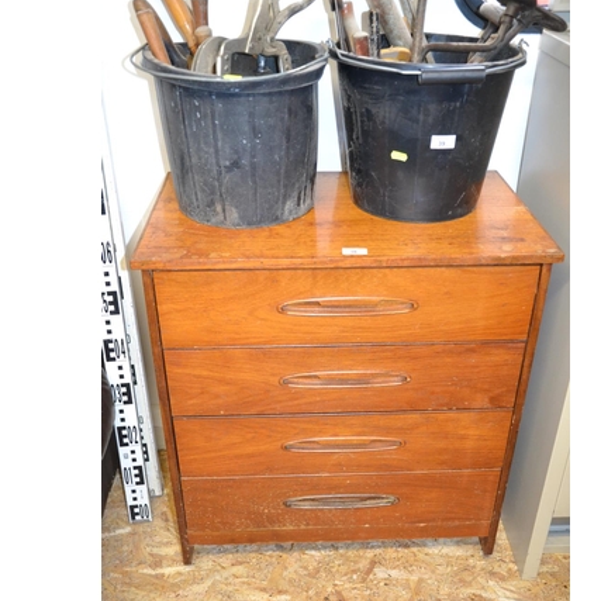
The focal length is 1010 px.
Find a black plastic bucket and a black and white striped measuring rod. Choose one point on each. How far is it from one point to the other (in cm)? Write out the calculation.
Black plastic bucket: pixel (421, 130), depth: about 169.3 cm
Black and white striped measuring rod: pixel (121, 380), depth: about 209.0 cm
Offset across the image: about 72.8 cm
Depth offset = 209.0 - 169.3 = 39.7 cm
Distance = sqrt(offset across the image^2 + depth offset^2) = sqrt(72.8^2 + 39.7^2) = 82.9 cm
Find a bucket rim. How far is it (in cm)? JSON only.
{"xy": [220, 80], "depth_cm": 161.1}
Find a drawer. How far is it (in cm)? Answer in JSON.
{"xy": [344, 306], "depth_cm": 176.4}
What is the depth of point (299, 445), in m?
1.927
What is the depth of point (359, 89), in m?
1.721
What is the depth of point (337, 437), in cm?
191.7
